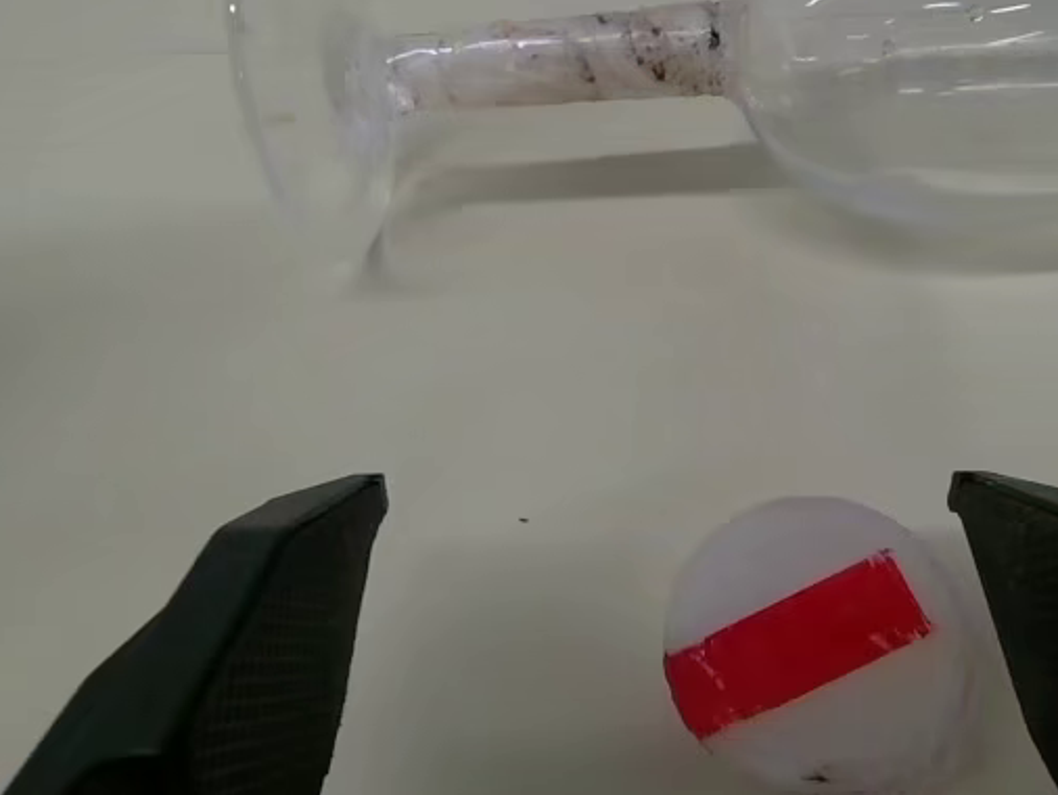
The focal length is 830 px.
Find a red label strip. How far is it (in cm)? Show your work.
Pixel: (858, 616)
Edge pixels: (676, 703), (909, 591)
Size in pixels = √((909 − 676)² + (703 − 591)²) = 259 px
Real size ≈ 3.2 cm
Depth = focal length × real size ÷ size in pixels = 830 × 3.2 ÷ 259 = 10.3 cm
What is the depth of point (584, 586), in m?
0.115
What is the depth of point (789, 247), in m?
0.163
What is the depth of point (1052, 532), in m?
0.080
